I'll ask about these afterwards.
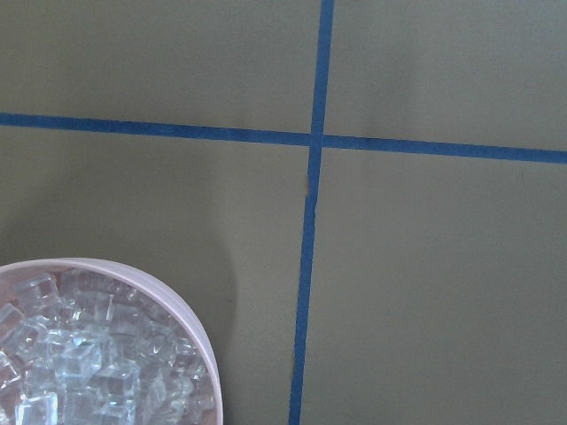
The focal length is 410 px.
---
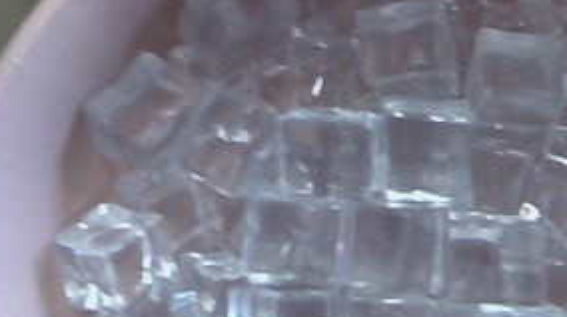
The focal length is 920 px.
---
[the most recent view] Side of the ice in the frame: left.
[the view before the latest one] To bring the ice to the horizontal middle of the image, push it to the right.
